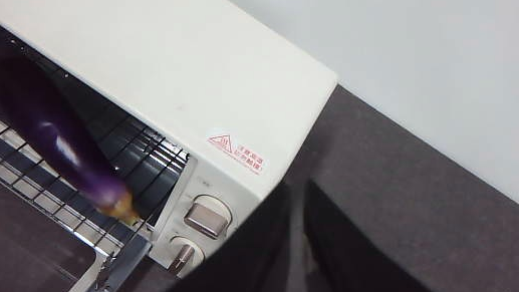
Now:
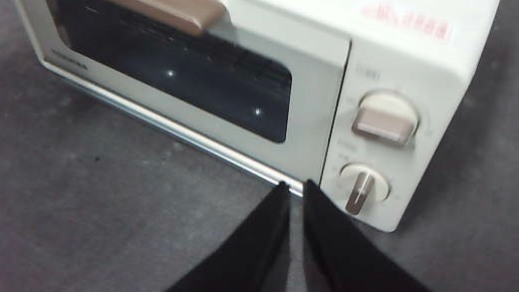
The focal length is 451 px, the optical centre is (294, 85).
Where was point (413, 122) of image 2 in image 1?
[227, 220]
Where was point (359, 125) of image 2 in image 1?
[190, 218]
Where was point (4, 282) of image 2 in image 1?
out of view
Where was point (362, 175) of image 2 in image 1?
[186, 246]
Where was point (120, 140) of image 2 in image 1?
out of view
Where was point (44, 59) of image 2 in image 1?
out of view
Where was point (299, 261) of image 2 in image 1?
out of view
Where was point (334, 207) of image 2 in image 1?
on the gripper
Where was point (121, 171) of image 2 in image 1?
out of view
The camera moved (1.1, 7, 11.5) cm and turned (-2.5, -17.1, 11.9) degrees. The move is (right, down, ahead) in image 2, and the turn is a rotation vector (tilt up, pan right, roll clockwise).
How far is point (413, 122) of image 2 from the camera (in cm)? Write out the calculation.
Match in image 1: (227, 220)
Lens distortion: small
Corrected for the turn = (227, 220) rotated by (2.5, 17.1, -11.9) degrees = (389, 197)
Shift in y = 197 − 122 = 75 px
Pixels from centre = 197 − 85 = 112 px
Depth = (focal length × move down − pixels from centre × move ahead) / shift = (451 × 7 − 112 × 11.5) / 75 = (3157 − 1288) / 75 = 1869 / 75 = 24.9 cm
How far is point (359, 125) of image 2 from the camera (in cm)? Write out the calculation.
Match in image 1: (190, 218)
Lens distortion: small
Corrected for the turn = (190, 218) rotated by (2.5, 17.1, -11.9) degrees = (353, 199)
Shift in y = 199 − 125 = 74 px
Pixels from centre = 199 − 85 = 114 px
Depth = (focal length × move down − pixels from centre × move ahead) / shift = (451 × 7 − 114 × 11.5) / 74 = (3157 − 1311) / 74 = 1846 / 74 = 24.9 cm
